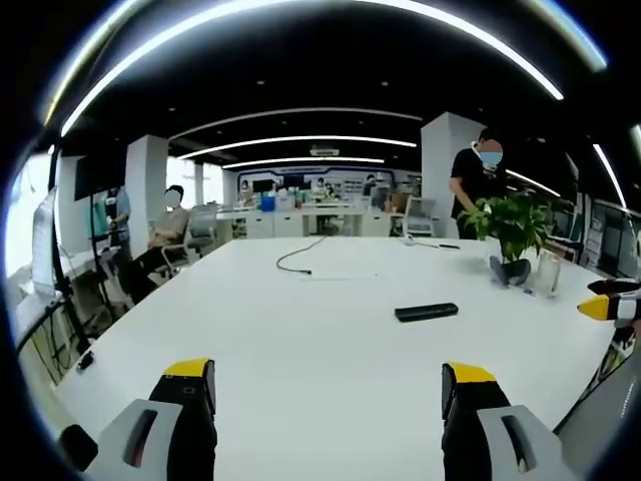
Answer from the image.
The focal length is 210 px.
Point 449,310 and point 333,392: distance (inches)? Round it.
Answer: approx. 12 in
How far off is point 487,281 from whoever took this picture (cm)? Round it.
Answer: approx. 55 cm
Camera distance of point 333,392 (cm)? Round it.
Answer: approx. 23 cm
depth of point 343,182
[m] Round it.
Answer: approx. 5.09 m
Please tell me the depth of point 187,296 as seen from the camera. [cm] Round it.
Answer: approx. 47 cm
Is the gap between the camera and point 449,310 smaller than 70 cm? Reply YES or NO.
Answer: YES
